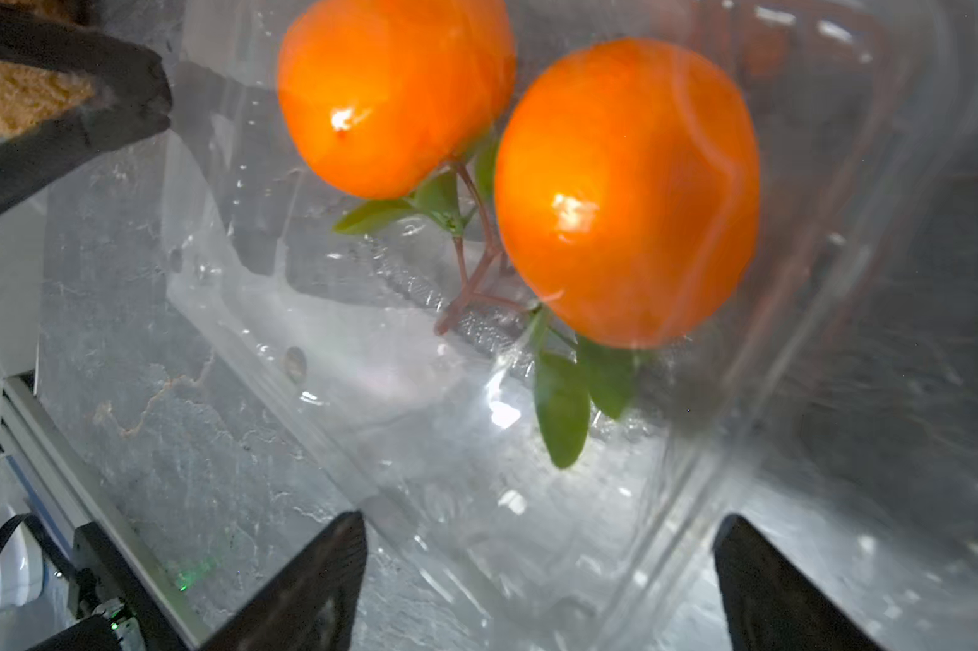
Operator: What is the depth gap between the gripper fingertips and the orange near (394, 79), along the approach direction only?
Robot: 5.0 cm.
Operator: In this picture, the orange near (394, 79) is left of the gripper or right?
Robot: Left.
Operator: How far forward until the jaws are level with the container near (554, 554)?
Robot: 3.5 cm.
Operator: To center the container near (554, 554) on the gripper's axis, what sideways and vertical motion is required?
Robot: 0.2 cm to the right, then 5.9 cm down.
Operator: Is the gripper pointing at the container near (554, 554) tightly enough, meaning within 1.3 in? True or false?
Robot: False.
